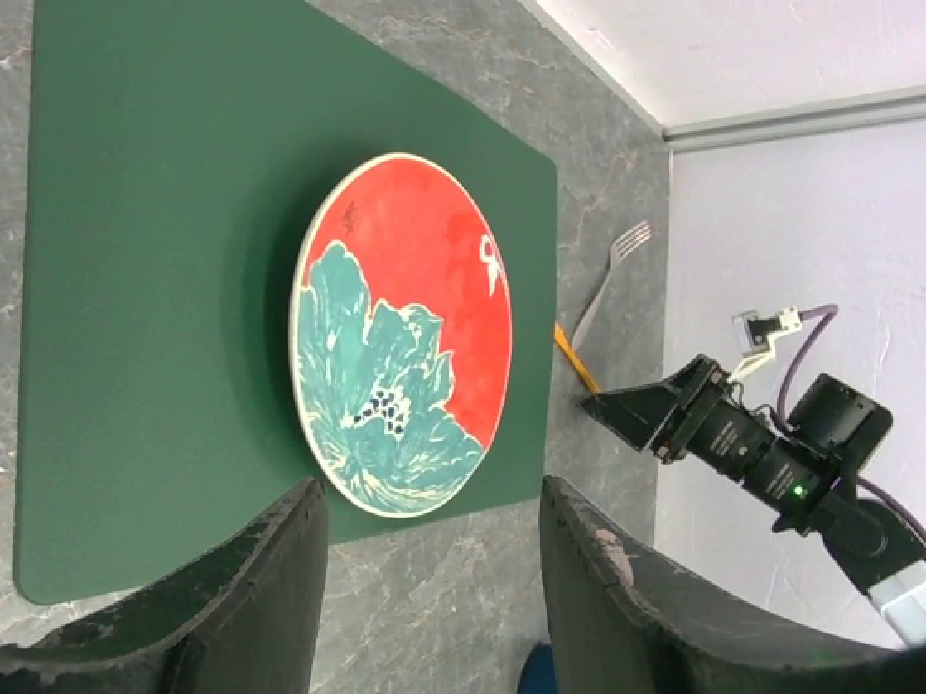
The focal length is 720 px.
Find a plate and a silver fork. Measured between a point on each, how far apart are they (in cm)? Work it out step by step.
Plate: at (401, 298), depth ~ 44.4 cm
Silver fork: at (636, 236), depth ~ 79.2 cm
Difference in the image plane ~ 26.9 cm
Depth difference = 79.2 - 44.4 = 34.8 cm
Distance = sqrt(difference in the image plane**2 + depth difference**2) = sqrt(26.9**2 + 34.8**2) = 44.0 cm
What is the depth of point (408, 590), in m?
0.487
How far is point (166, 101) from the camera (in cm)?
31.8
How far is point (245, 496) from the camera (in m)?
0.367
